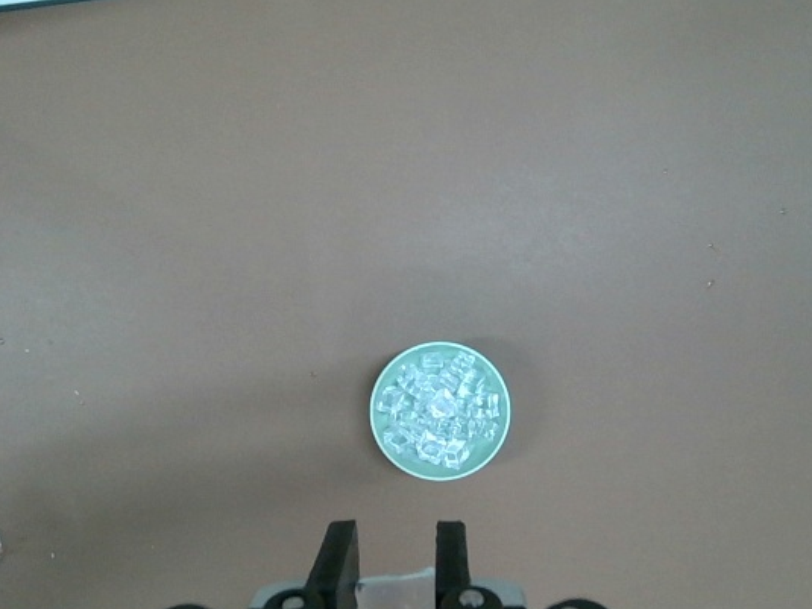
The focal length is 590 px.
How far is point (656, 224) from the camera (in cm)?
59.7
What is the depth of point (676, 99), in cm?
58.6
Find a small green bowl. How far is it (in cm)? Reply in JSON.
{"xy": [483, 454], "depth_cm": 57.0}
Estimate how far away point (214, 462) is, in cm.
61.8
